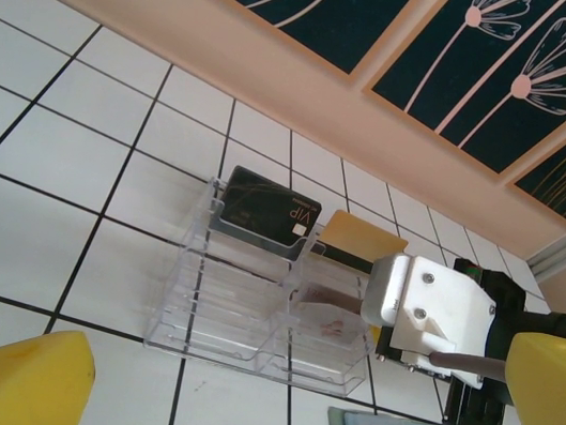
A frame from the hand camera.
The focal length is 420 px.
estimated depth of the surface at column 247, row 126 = 23.5 in
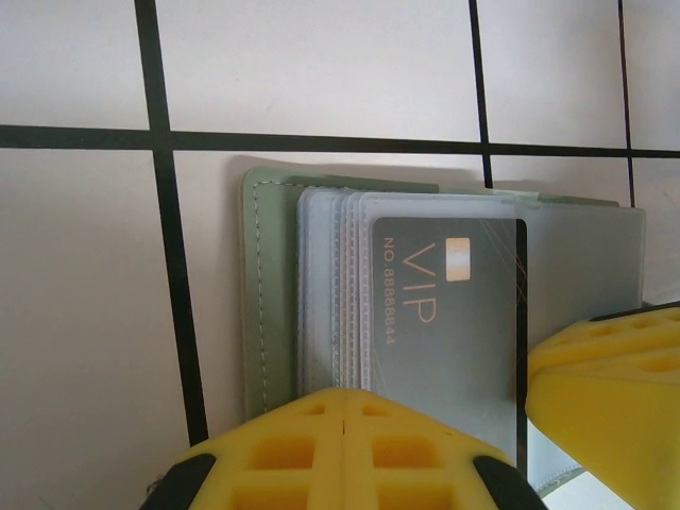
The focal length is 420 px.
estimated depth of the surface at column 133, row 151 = 3.2 in
